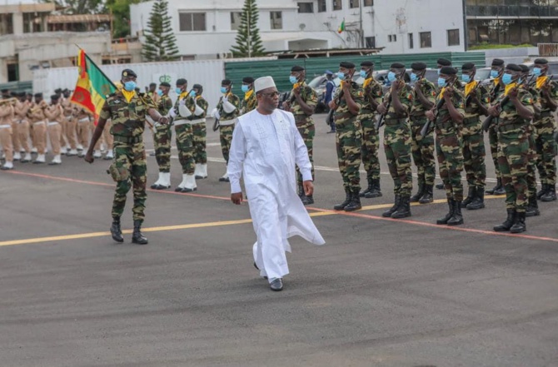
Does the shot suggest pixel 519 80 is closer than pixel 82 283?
No

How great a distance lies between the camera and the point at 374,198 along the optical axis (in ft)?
56.6

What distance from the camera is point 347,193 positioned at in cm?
1595

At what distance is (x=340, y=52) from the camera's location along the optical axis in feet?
176

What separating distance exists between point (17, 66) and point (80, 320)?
65.0m

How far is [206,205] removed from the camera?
57.6ft

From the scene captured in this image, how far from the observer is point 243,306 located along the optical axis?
31.0 ft

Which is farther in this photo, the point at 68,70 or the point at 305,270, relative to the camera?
the point at 68,70

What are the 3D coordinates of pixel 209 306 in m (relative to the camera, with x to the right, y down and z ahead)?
(-0.65, 1.16, 9.49)

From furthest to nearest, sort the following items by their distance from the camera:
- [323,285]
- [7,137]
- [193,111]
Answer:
[7,137] > [193,111] > [323,285]

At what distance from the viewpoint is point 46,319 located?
9.28 meters

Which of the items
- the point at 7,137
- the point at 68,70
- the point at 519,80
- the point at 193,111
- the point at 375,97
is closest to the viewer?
the point at 519,80

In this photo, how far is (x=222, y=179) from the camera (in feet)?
69.4

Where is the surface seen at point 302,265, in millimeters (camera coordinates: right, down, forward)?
(269, 925, 11461)

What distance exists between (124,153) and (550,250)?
18.4ft

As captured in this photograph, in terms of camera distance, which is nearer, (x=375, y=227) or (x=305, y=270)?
(x=305, y=270)

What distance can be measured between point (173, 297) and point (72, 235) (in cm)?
523

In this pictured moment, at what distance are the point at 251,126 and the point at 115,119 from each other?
139 inches

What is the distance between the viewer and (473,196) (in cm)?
1538

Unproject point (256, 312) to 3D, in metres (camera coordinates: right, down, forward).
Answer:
(-0.21, 1.17, 9.17)

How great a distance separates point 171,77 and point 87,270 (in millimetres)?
35931

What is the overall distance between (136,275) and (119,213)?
2580 millimetres

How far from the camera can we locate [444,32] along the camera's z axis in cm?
6269
